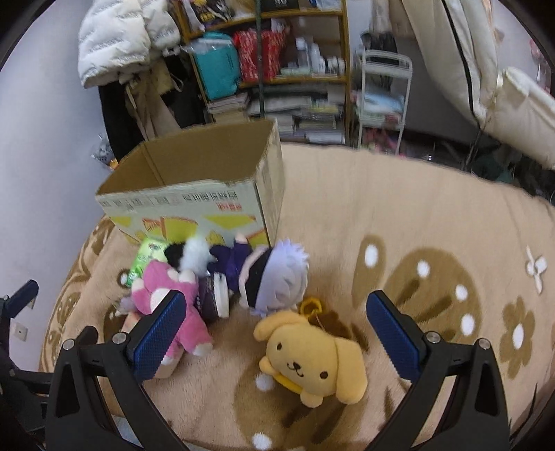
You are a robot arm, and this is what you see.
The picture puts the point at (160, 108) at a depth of 807 millimeters.
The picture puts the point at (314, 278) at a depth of 242 millimeters.
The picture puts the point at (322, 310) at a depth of 218 millimeters.
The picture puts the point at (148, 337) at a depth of 64 millimeters.
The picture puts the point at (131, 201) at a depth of 211 millimeters.
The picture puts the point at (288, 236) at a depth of 283 millimeters.
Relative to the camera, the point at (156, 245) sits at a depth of 261 millimeters.
